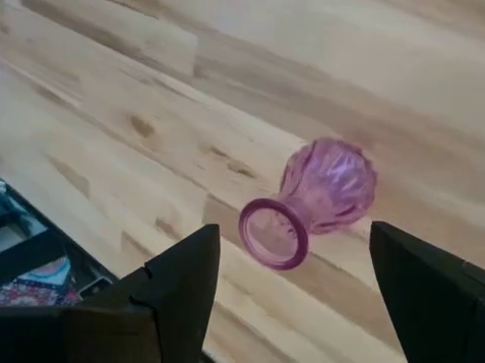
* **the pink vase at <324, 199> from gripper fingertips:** 7.5 cm
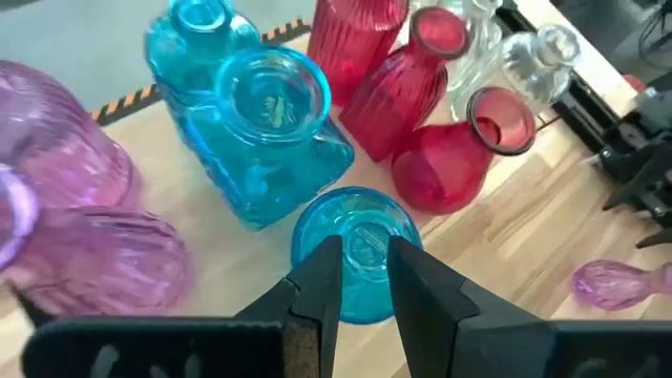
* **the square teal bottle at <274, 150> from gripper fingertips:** 6.8 cm
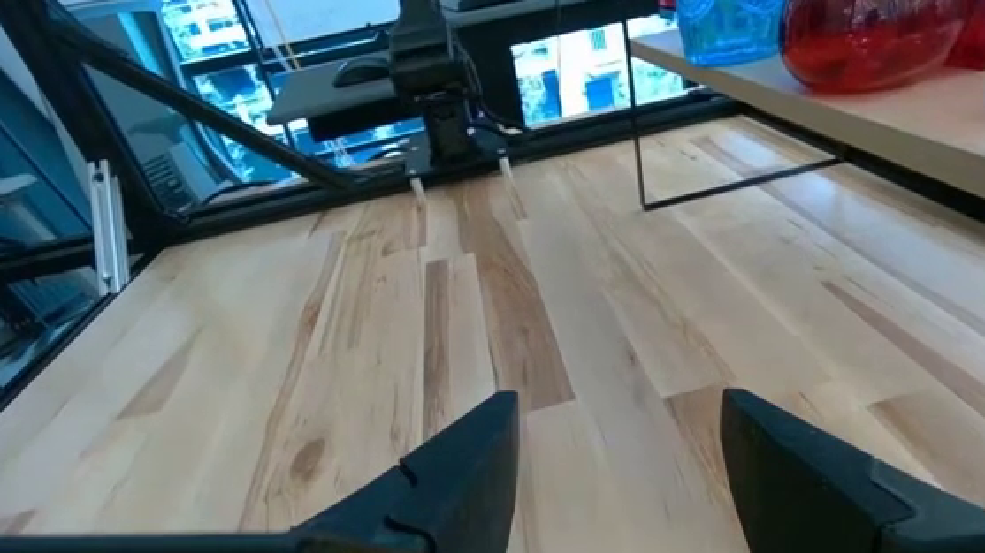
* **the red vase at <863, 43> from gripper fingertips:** 18.8 cm
